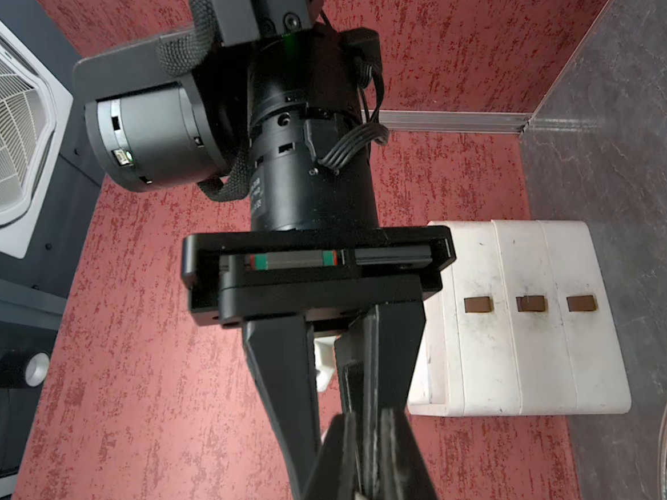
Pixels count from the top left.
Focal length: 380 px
Pixel x=245, y=123 lies at roughly 19.6 cm from the camera.
Straight-line distance, pixel x=353, y=270 to pixel x=245, y=123: 10.3 cm.
Pixel x=631, y=0 appears at a camera distance of 46.5 cm.
The depth of pixel x=551, y=466 is 68.4 cm.
Between pixel x=353, y=270 and pixel x=205, y=101, the nearer to the camera turns out to be pixel x=353, y=270.
Comparing how far pixel x=459, y=380 and pixel x=437, y=202 are from the camera, the farther is pixel x=437, y=202.
